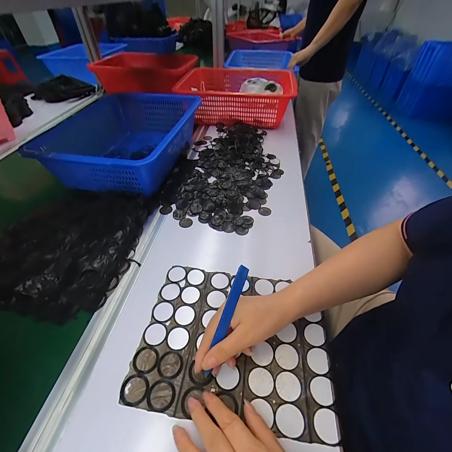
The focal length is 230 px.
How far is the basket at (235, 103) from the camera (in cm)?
83.0
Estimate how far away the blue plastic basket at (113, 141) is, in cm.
60.8
